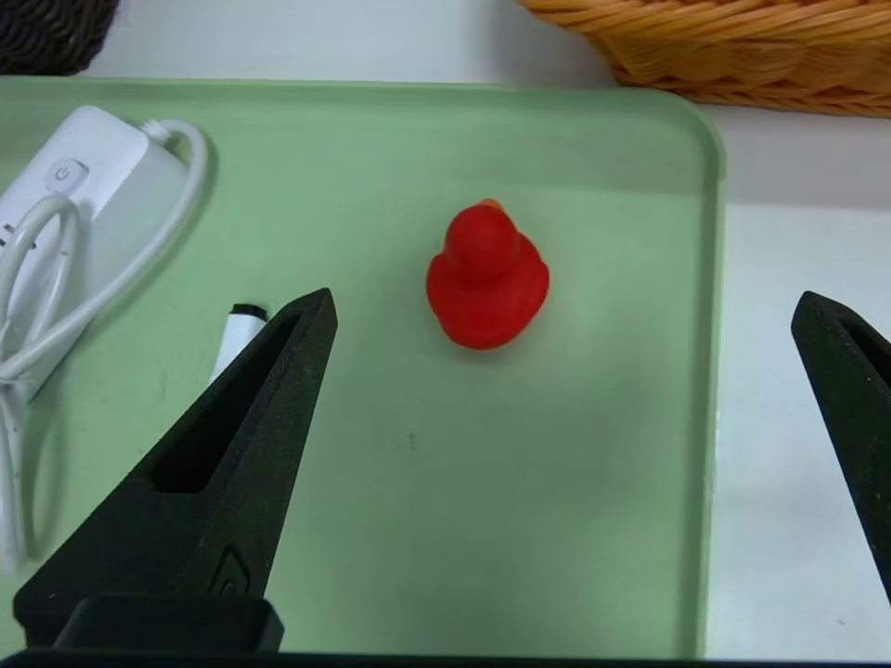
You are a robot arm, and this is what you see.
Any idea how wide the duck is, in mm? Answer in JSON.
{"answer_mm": 44}

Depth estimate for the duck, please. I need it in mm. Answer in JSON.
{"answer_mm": 212}

